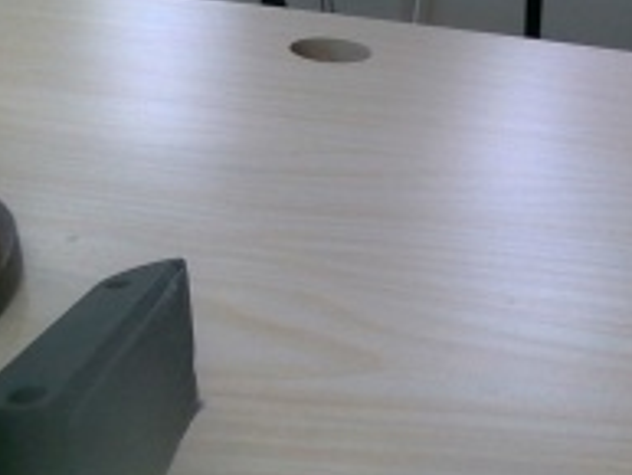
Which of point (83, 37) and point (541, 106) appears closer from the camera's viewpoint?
point (541, 106)

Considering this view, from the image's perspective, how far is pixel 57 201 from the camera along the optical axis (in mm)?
262

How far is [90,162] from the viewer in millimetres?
290

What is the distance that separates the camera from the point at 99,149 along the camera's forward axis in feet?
0.982

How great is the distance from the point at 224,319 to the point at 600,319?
114 mm

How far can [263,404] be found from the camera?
17.9 centimetres

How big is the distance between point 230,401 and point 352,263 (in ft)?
0.236

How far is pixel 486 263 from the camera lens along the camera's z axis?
0.782 ft

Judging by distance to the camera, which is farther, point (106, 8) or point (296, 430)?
point (106, 8)

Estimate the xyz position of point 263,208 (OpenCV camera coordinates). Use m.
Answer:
(-0.018, -0.011, 0.264)

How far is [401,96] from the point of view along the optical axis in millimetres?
370

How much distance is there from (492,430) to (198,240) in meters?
0.118

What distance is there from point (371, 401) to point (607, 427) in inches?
2.39

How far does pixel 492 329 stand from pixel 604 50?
338mm

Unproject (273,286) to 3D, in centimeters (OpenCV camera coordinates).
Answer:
(-1.2, 1.5, 22.3)

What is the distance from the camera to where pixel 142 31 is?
0.437 meters

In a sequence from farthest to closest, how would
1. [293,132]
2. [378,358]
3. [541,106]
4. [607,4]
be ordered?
1. [607,4]
2. [541,106]
3. [293,132]
4. [378,358]

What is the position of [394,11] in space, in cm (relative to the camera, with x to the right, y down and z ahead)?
(17.4, -48.8, 154.1)

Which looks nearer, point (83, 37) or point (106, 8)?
point (83, 37)

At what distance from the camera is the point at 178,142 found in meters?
0.308

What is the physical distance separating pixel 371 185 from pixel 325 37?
200 millimetres

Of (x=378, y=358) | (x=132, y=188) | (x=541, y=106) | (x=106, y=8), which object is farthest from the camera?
(x=106, y=8)

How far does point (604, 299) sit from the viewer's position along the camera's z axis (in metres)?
0.222
